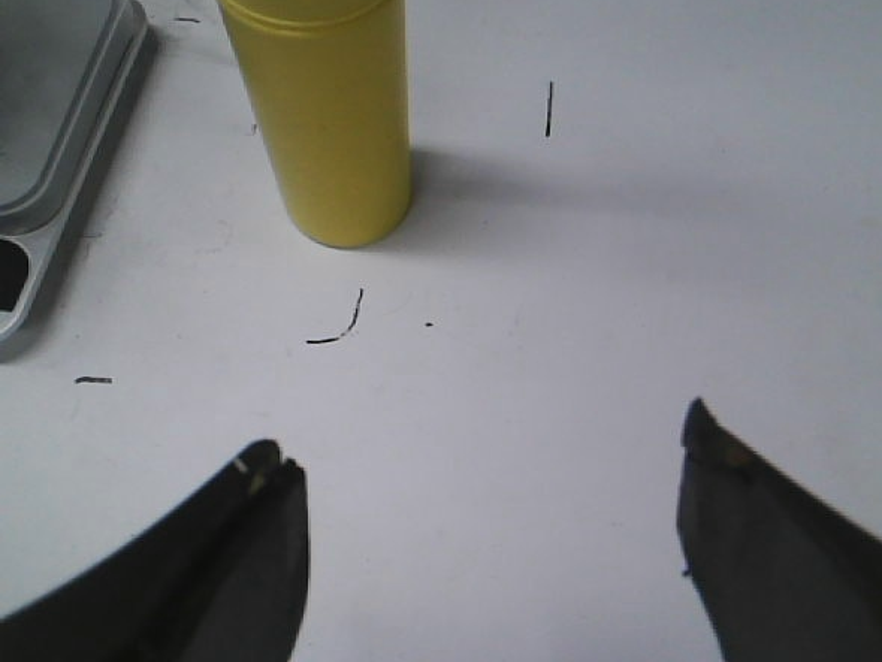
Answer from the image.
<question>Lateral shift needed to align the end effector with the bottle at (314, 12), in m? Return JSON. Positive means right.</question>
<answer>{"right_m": -0.053}</answer>
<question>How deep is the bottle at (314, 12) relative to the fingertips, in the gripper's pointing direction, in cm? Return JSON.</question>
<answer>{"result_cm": 14.5}</answer>
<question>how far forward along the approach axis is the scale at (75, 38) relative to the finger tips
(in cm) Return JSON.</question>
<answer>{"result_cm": 27.9}</answer>
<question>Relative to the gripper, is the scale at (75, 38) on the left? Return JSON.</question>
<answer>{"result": true}</answer>
